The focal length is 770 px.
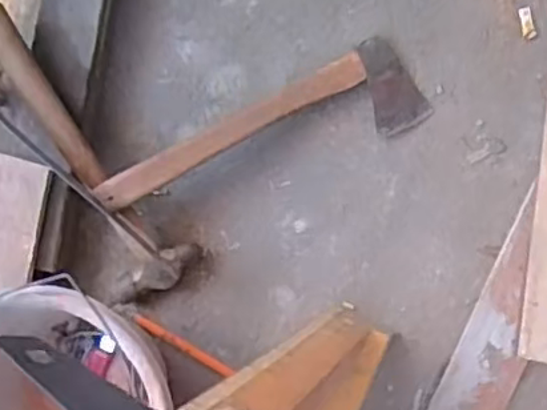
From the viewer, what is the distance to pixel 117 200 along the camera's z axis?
0.79m

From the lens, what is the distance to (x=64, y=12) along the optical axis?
79.6 centimetres

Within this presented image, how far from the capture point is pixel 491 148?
783 millimetres

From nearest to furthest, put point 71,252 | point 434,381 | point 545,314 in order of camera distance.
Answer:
point 545,314
point 434,381
point 71,252

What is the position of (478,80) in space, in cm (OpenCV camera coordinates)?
(21.0, -12.8, 78.0)

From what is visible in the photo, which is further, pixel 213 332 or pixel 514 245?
pixel 213 332

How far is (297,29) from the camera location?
0.82 meters

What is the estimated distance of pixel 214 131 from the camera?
80.3 cm

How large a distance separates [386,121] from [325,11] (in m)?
0.13

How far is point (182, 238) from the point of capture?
33.75 inches

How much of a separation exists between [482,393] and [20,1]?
25.79 inches

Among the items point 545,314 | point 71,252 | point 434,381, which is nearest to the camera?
point 545,314

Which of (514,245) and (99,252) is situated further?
(99,252)

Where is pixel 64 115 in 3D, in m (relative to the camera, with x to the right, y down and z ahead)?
(-0.214, -0.092, 0.791)

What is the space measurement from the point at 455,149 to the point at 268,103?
20.1 centimetres

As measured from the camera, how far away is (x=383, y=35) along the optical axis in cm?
79.5

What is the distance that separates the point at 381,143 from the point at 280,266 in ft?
0.56

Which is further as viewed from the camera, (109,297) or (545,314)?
(109,297)

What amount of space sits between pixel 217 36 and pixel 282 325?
0.32 metres

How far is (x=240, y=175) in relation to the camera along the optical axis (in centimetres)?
83.7

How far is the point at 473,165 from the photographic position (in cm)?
78.9

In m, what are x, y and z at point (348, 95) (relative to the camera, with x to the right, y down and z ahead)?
(0.078, -0.114, 0.796)

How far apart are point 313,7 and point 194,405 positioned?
1.621 ft
